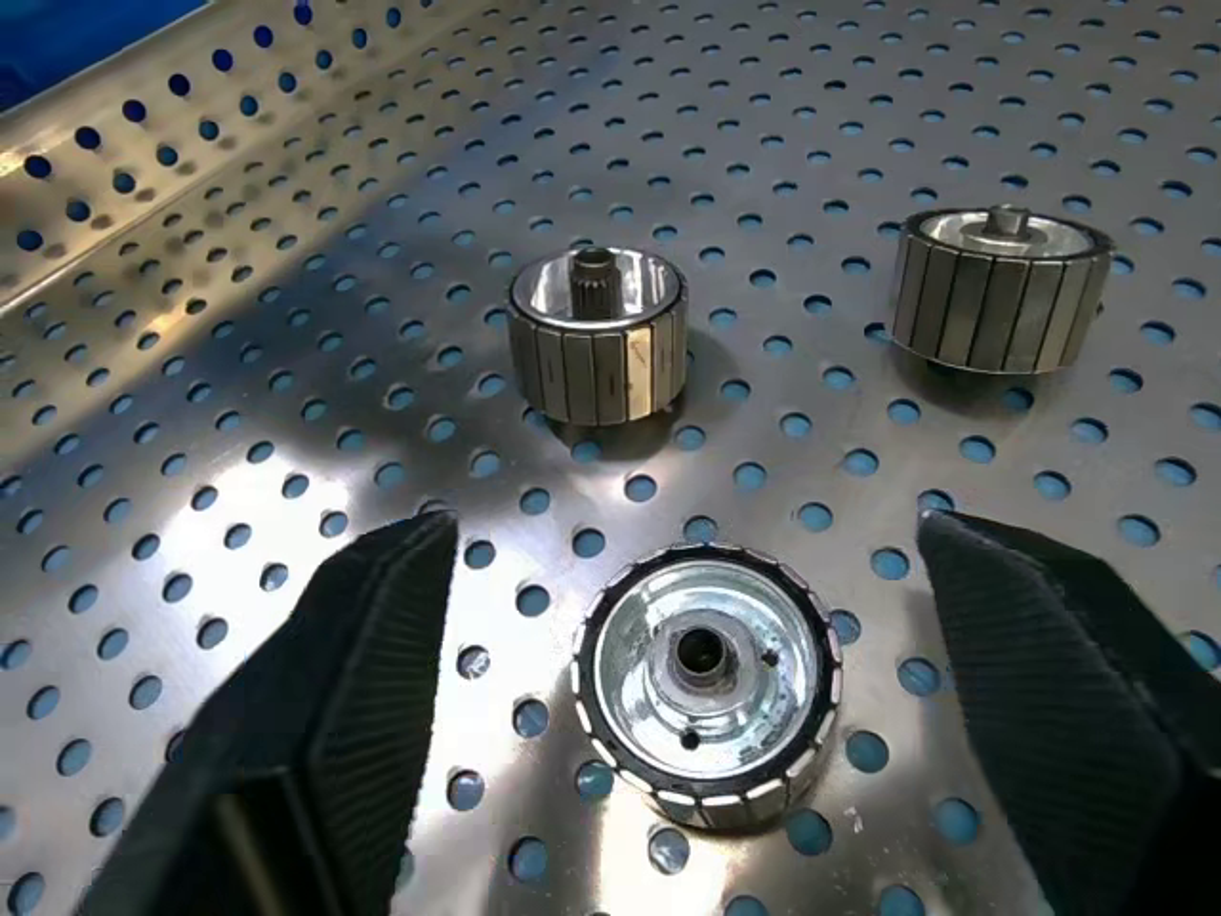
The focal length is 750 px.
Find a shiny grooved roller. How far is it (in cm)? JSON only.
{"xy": [600, 313], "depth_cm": 14.4}
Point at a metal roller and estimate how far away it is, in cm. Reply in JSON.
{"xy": [998, 285], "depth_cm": 13.0}
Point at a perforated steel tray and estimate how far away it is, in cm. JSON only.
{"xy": [277, 218], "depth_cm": 22.4}
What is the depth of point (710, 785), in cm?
9.9
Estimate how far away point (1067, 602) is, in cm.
7.1
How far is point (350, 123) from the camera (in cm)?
24.9
